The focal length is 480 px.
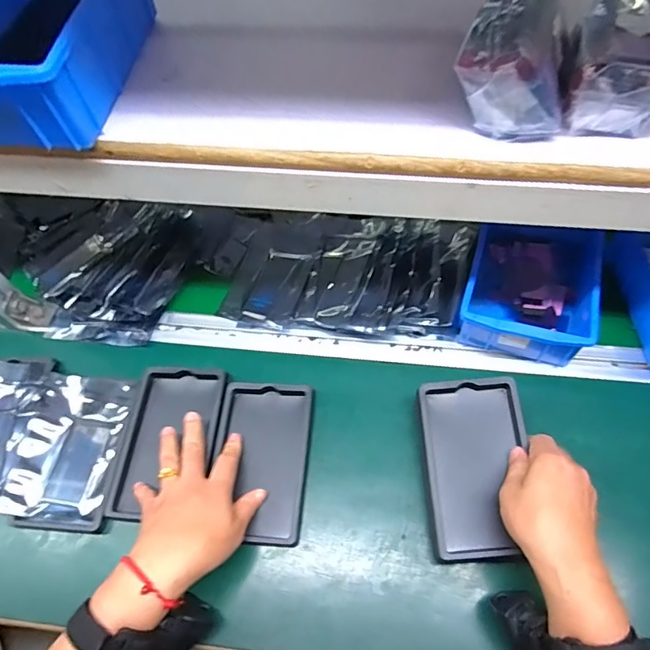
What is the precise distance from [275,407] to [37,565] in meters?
0.267

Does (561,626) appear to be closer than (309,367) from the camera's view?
Yes

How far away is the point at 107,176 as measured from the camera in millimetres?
418

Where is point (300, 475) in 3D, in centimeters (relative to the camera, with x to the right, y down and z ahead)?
(-2.4, 14.9, 45.5)

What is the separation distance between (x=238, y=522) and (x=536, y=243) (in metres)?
0.461

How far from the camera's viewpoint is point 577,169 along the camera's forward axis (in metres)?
0.343

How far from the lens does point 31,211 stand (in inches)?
25.69

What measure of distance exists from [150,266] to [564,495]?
0.495 m

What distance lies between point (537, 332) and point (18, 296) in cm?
57.9

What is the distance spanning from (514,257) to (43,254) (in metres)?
0.586

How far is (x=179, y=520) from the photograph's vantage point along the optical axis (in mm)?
381

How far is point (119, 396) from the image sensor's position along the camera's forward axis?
51.2 cm

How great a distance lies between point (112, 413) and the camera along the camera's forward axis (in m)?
0.518

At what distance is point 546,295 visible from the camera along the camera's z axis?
536mm

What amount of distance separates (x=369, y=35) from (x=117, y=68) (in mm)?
237

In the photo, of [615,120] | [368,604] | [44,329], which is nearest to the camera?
[615,120]

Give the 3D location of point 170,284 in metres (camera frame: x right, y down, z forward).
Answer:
(-0.180, -0.043, 0.583)

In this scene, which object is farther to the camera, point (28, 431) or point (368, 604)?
point (28, 431)

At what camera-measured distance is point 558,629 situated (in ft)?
1.005

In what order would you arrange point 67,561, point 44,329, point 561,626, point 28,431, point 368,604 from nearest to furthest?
point 561,626 < point 368,604 < point 67,561 < point 28,431 < point 44,329

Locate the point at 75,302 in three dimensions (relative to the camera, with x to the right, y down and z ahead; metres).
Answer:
(-0.296, -0.023, 0.597)

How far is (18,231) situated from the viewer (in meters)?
0.657

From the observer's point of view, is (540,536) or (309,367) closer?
(540,536)
